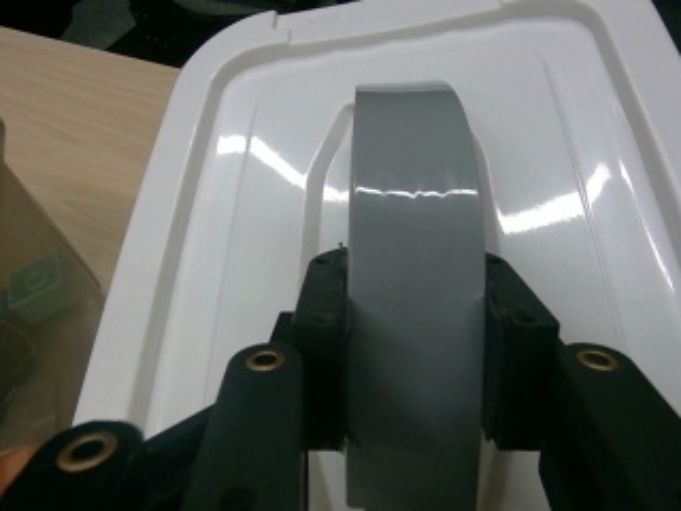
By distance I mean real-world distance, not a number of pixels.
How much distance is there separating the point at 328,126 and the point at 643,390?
0.129m

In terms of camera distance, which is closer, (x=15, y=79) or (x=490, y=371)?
(x=490, y=371)

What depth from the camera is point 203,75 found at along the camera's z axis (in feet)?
0.585

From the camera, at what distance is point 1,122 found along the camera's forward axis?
21.8cm

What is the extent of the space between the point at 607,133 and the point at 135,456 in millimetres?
136

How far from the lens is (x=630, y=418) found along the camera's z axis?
5.5 cm

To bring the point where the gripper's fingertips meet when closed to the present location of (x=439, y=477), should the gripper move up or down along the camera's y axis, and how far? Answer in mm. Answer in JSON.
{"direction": "down", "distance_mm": 32}

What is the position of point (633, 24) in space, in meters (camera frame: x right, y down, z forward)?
(0.093, -0.074, 0.142)

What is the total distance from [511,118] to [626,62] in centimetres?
3.5

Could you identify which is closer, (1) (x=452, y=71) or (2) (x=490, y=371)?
(2) (x=490, y=371)

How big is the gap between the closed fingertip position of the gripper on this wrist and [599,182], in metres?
0.060

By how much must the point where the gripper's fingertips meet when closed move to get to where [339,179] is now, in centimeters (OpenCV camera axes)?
(-1.5, -3.0, 3.5)

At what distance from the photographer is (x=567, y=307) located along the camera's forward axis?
0.100m

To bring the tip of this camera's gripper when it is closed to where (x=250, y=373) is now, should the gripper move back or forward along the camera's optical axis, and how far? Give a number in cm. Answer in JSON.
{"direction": "back", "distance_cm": 4.5}

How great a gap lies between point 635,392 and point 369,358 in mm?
39

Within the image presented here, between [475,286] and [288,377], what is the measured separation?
35 millimetres

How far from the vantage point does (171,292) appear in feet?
0.441

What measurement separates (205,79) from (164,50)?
4.942ft

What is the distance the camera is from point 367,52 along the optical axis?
0.174m

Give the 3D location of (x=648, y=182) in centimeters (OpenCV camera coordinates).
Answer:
(7.6, -1.8, 11.0)

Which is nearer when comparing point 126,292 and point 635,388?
point 635,388

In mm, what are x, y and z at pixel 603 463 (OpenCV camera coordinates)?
(30, 24, 51)

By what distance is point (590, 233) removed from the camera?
0.359 feet

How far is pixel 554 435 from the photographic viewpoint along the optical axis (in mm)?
69

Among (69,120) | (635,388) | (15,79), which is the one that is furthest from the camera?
(15,79)

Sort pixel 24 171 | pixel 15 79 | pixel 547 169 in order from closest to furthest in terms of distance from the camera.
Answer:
pixel 547 169 → pixel 24 171 → pixel 15 79

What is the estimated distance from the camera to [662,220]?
10.2cm
